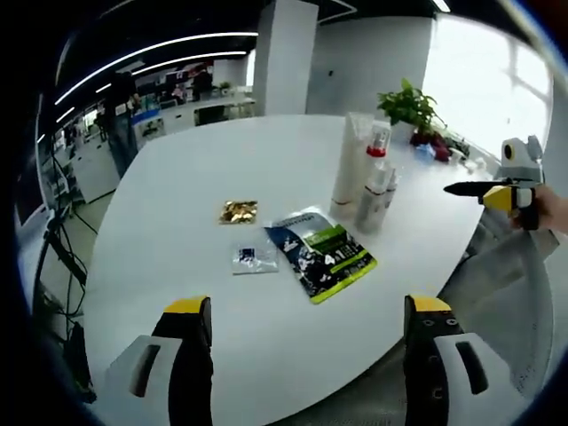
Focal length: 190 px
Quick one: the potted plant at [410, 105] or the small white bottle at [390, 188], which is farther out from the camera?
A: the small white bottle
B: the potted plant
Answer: B
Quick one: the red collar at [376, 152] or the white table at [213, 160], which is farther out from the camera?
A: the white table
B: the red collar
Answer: A
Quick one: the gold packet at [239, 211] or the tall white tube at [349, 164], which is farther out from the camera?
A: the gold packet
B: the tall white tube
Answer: A
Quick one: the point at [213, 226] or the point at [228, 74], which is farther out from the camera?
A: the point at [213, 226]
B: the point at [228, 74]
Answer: B
